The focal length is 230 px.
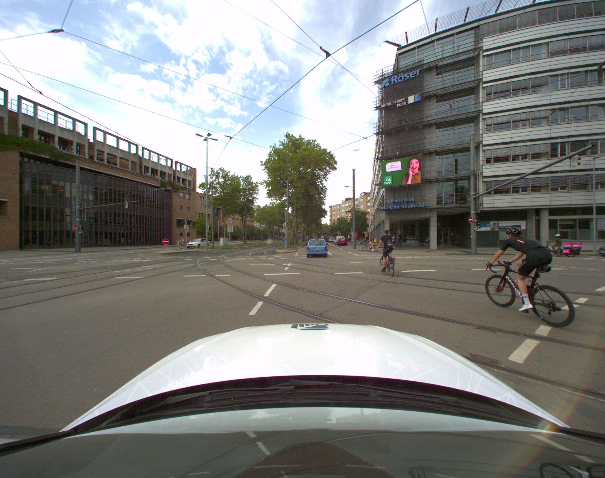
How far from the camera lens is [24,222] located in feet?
98.5

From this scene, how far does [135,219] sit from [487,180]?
52927 millimetres

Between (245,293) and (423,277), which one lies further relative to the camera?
(423,277)

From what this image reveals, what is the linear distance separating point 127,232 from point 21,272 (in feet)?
110

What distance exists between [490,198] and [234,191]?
35125 millimetres

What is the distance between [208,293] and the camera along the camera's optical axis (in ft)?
21.1

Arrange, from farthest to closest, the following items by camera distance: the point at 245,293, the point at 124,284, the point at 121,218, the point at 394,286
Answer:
the point at 121,218 > the point at 124,284 > the point at 394,286 > the point at 245,293

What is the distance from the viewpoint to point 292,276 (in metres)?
9.25

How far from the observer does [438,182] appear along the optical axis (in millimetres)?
26637

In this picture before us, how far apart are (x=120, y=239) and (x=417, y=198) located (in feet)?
153

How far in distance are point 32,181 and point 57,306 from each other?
41190mm

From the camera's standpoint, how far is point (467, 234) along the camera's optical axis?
27123 mm

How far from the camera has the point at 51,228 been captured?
31.7 m

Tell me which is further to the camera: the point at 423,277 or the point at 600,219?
the point at 600,219

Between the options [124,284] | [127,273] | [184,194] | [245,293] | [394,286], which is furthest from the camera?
[184,194]

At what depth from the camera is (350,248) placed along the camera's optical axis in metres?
32.4

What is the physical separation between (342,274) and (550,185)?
26.2 m

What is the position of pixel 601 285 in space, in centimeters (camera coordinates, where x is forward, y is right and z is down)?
(676, 882, 142)

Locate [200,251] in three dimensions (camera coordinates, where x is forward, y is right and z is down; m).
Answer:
(26.31, -12.33, 1.61)

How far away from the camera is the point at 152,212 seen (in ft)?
148

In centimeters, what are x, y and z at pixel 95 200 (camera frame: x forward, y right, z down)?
(3603, -3359, -578)

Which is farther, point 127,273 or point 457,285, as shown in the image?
point 127,273

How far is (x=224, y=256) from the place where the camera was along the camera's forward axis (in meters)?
19.9
